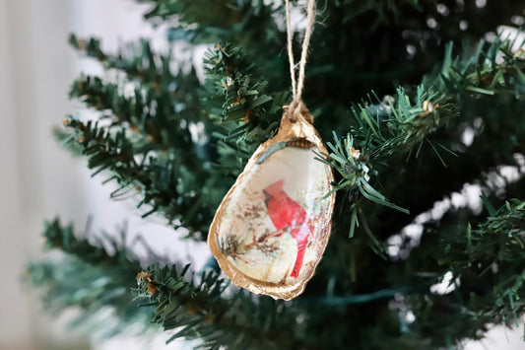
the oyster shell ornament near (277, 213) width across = 1.9 in.
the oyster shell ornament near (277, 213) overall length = 3.2 in.
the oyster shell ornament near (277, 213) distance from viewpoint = 13.5 in.
